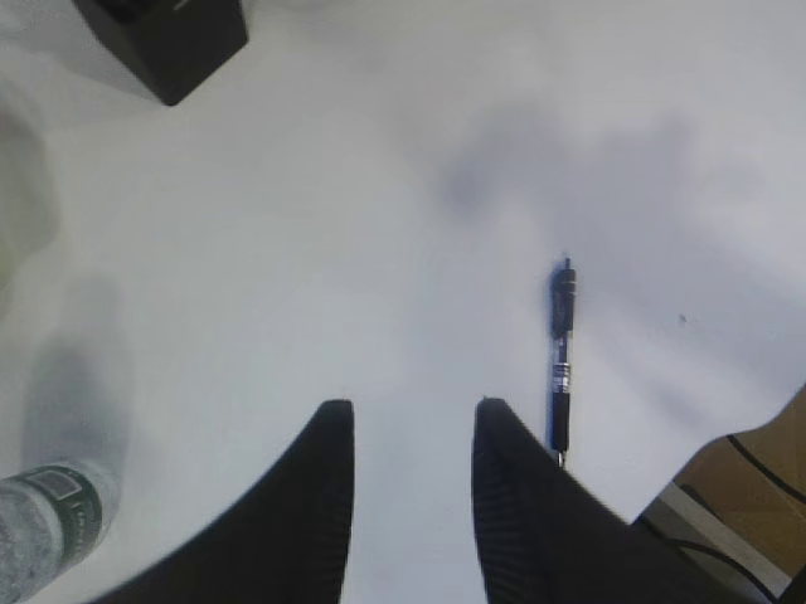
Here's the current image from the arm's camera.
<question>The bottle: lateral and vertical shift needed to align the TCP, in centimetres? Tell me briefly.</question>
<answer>Adjust 17.5 centimetres to the left and 14.3 centimetres down.</answer>
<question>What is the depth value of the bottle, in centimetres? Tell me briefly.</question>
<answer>That's 30.9 centimetres.</answer>
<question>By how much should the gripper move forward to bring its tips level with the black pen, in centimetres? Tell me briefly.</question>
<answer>I'd say 30.1 centimetres.</answer>
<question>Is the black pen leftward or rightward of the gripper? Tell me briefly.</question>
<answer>Right, as far as I can tell.</answer>
